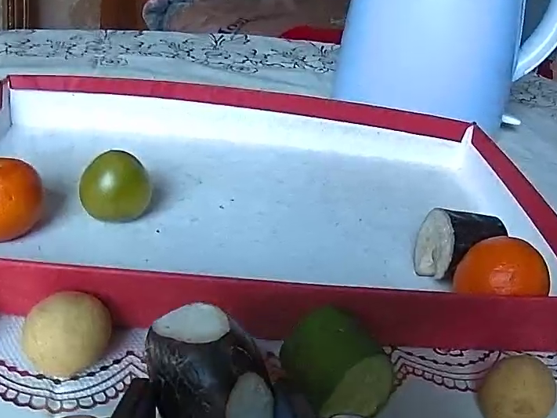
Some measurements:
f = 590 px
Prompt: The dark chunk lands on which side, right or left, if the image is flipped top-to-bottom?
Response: Right

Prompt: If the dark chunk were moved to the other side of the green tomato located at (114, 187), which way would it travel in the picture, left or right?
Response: Left

